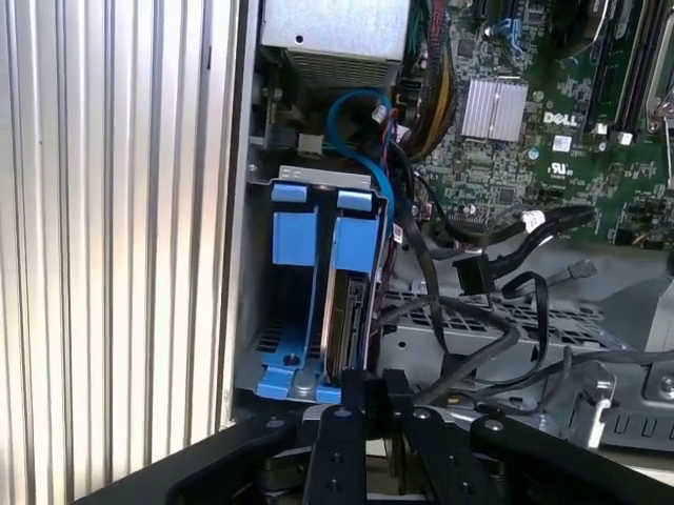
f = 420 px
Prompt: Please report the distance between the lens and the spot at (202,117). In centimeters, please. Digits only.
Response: 34.8

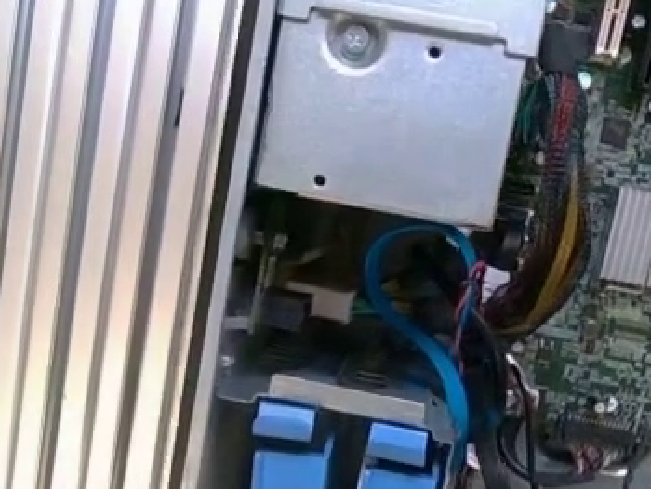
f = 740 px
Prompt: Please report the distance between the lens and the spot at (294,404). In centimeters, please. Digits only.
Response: 20.8

